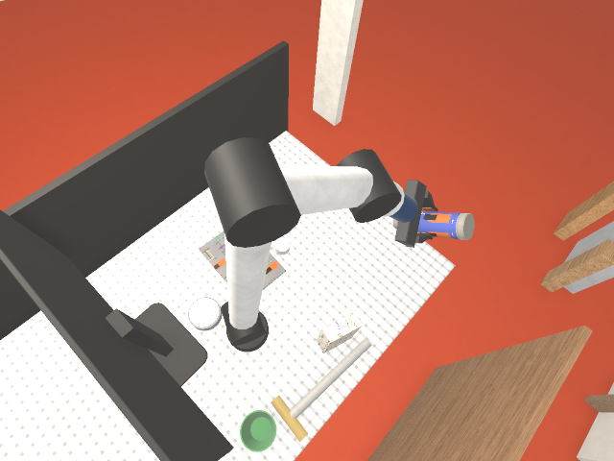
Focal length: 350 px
distance camera to the box at 339,331: 80.0 cm
the can at 204,313 camera range: 93.8 cm
the hammer at 316,392 camera depth: 87.5 cm
the point at 274,401 range from camera: 86.0 cm
far object the bottle at 445,225 vs the point at 335,84: The point at 335,84
the point at 181,294 camera range: 99.4 cm
dist the box at 339,331 to the hammer at 316,392: 19.2 cm
